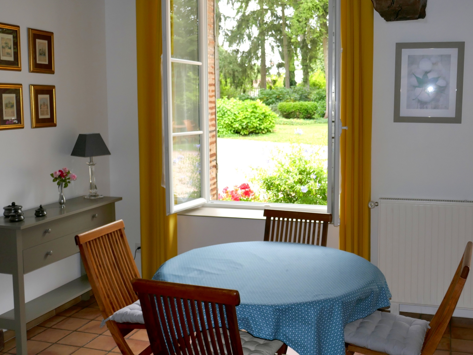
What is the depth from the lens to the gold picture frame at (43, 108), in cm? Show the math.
Edge pixels: (42, 85), (43, 127)
Actual size across the view ≈ 31.1 cm
Size in the image = √((43 - 42)² + (127 - 85)²) = 42 px
Focal length ≈ 540 px
Depth = focal length · actual size / size in the image = 540 · 31.1 / 42 = 399.9 cm
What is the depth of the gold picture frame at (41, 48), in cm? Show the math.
Edge pixels: (40, 29), (41, 73)
Actual size across the view ≈ 31.0 cm
Size in the image = √((41 - 40)² + (73 - 29)²) = 44 px
Depth = focal length · actual size / size in the image = 540 · 31.0 / 44 = 380.5 cm
